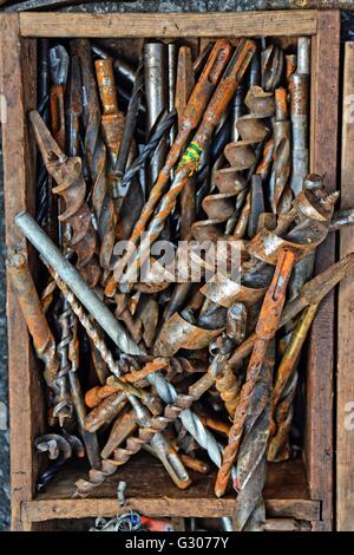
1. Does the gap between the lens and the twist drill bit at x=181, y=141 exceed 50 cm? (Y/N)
Y
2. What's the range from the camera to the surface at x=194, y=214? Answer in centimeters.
Around 98.5 cm
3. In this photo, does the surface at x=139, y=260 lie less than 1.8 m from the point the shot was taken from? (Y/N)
Y
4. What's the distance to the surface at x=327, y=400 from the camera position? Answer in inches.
Around 38.3 in
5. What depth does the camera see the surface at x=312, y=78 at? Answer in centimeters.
Around 95.5 cm
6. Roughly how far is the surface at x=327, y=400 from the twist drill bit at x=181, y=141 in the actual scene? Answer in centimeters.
Around 25.5 cm
